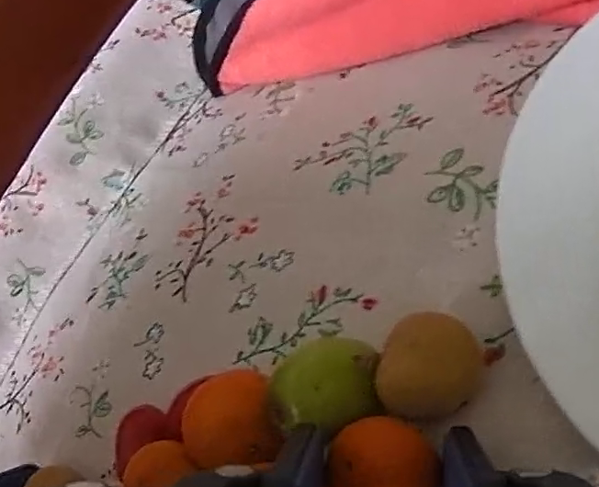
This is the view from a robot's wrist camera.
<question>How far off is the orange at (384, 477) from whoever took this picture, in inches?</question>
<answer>Roughly 5.2 inches.</answer>
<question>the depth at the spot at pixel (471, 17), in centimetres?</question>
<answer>Roughly 26.3 centimetres.</answer>
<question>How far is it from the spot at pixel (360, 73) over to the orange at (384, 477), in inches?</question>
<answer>Roughly 8.1 inches.</answer>
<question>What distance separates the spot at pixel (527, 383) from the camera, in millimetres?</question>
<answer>Roughly 167 millimetres.</answer>
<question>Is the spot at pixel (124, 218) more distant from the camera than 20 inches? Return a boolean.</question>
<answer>False</answer>
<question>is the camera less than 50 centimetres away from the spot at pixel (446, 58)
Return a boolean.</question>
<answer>True</answer>
